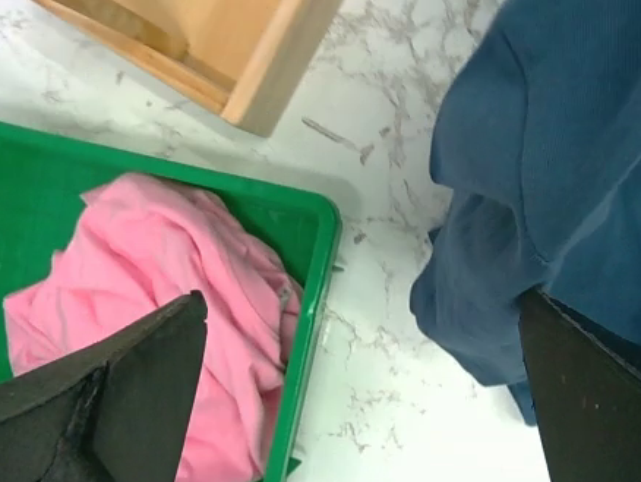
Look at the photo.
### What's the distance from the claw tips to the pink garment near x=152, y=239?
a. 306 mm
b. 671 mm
a

